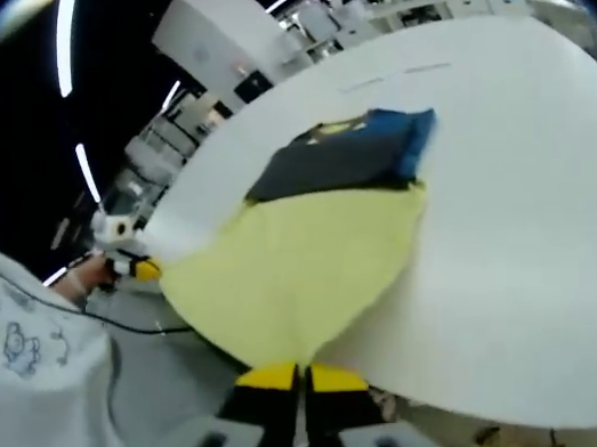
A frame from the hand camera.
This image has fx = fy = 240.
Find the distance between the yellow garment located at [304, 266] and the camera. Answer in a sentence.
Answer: I'd estimate 23.0 centimetres.
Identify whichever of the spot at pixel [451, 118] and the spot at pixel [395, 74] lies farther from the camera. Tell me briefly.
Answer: the spot at pixel [395, 74]
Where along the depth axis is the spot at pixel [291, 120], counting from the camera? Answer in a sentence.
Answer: It's roughly 65.0 centimetres from the lens.
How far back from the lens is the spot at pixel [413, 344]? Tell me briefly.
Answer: Around 15.5 centimetres.
